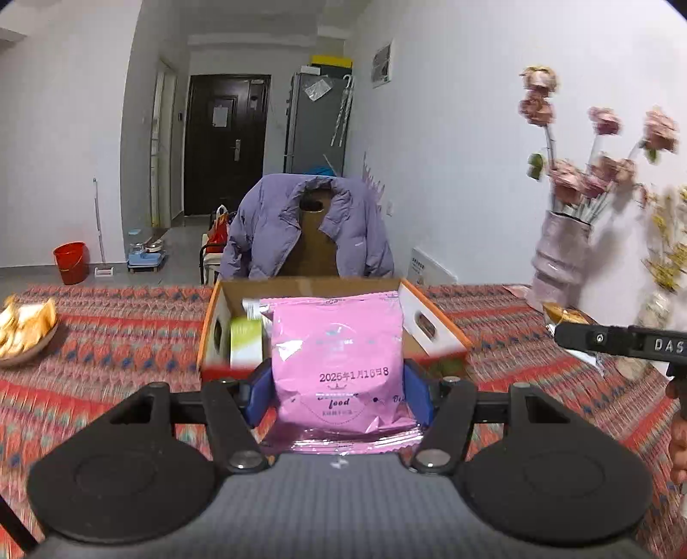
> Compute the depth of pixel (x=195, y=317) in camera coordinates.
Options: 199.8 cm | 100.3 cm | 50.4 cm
50.4 cm
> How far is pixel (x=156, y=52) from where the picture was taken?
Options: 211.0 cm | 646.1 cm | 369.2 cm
211.0 cm
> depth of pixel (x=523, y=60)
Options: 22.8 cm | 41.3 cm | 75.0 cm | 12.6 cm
75.0 cm
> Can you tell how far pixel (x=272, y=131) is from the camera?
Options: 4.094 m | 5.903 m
4.094 m
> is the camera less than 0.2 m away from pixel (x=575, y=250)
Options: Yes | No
No
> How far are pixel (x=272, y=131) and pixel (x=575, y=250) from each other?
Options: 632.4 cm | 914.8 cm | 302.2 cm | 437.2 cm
437.2 cm
